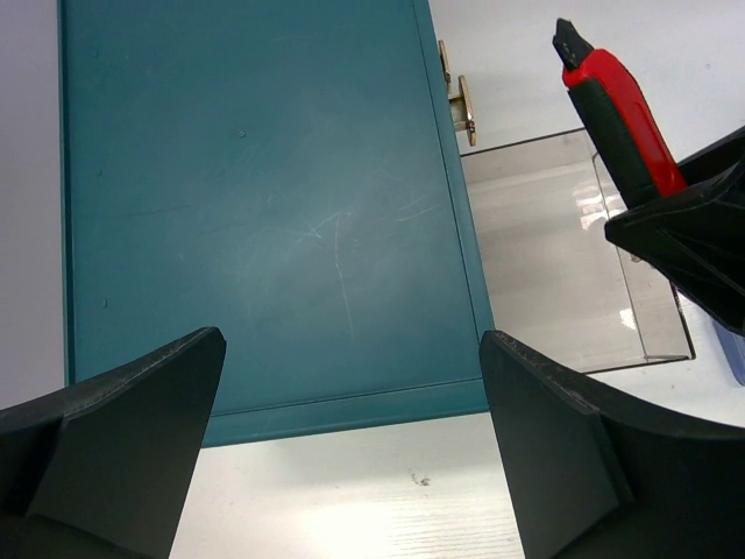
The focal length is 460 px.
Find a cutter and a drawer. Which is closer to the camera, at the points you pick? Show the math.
Cutter: at (617, 111), depth ≈ 19.6 cm
Drawer: at (559, 268), depth ≈ 42.4 cm
Compare the depths: 19.6 < 42.4
Closer: cutter
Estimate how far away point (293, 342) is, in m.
0.227
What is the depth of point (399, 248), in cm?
22.3
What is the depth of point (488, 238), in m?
0.442
